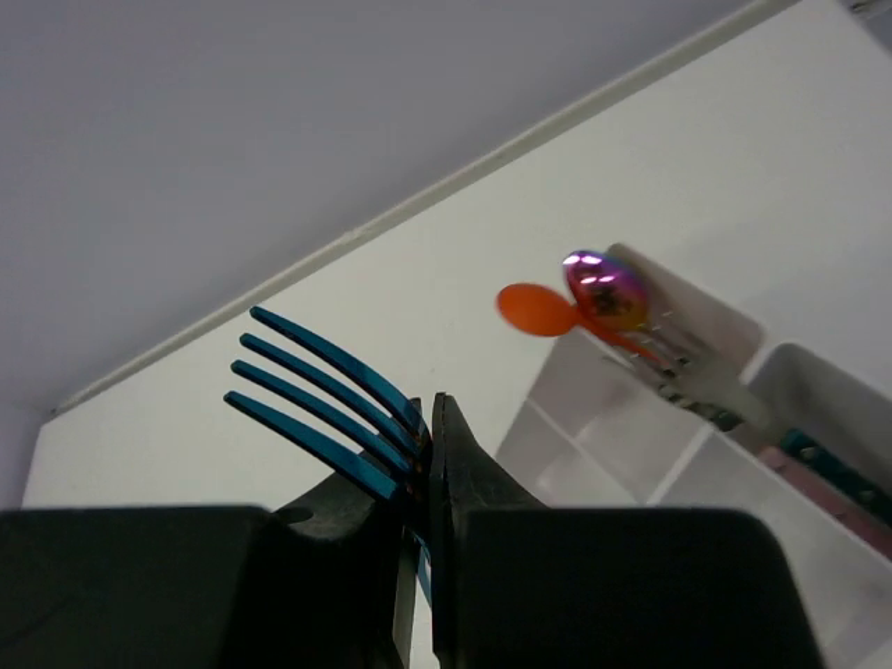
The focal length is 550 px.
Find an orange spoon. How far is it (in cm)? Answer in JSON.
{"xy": [537, 310], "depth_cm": 29.4}
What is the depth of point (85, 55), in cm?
41.8
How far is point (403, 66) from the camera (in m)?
0.475
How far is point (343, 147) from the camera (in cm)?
53.6
